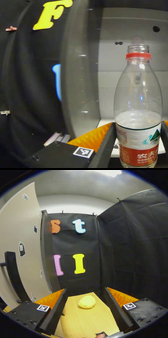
How much distance separates the camera from the spot at [143, 85]? Answer in centimeters.
10.9 centimetres
Is the spot at [66, 122] nearer than 56 centimetres to the camera or not?
Yes
Between the spot at [90, 125] and the spot at [138, 35], what's closest to the camera?
The spot at [90, 125]
Tell me the distance between the camera and the spot at [137, 129]. Answer in centimeters.
10.8 centimetres
Estimate the camera's range to the spot at [83, 86]. Answer in centimeters.
32.0 centimetres
From the viewpoint of this shot, is the spot at [88, 74] under 90 centimetres away?
Yes
how far the spot at [66, 122] from the spot at [143, 85]
Answer in centimeters.
18.4 centimetres
